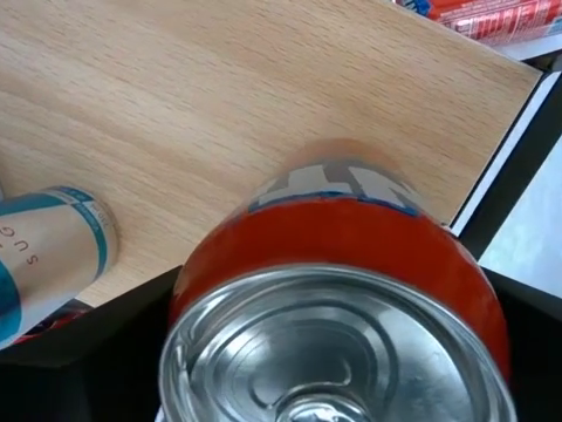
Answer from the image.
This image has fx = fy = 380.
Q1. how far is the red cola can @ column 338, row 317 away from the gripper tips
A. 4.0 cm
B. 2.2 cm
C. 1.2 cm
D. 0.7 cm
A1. A. 4.0 cm

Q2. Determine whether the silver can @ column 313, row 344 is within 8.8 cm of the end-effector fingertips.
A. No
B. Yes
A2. B. Yes

